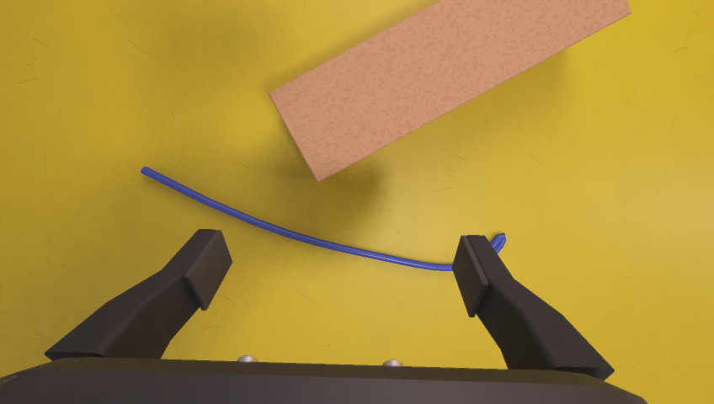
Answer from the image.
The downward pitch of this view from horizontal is 82 deg.
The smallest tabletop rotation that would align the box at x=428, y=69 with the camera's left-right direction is 28 deg.
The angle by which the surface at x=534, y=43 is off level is 0 deg.
